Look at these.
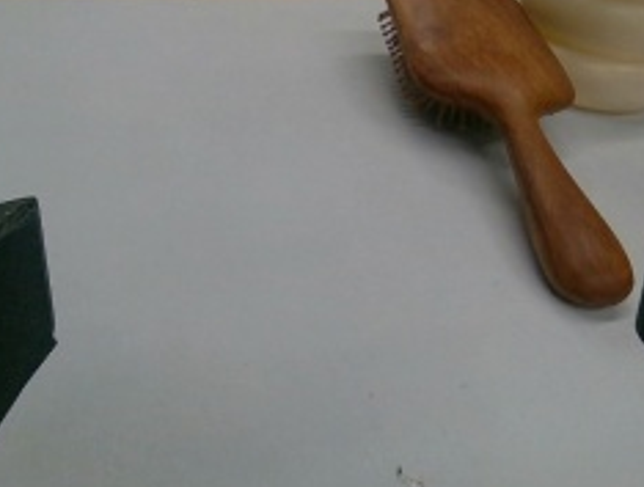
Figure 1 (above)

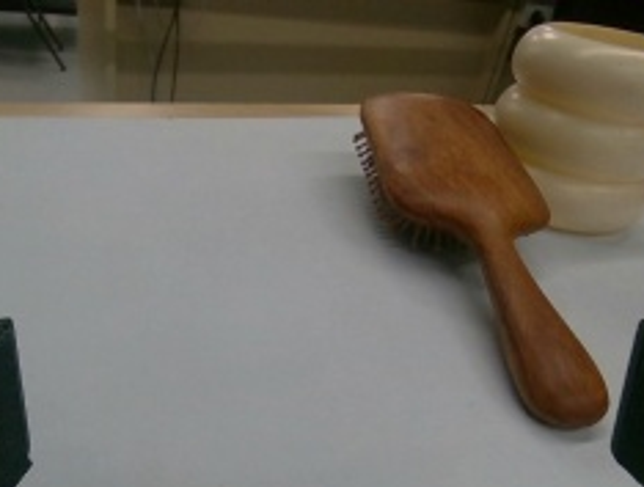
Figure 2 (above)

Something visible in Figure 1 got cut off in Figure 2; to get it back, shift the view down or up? down
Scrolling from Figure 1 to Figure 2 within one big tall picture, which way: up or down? up
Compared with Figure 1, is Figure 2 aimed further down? no
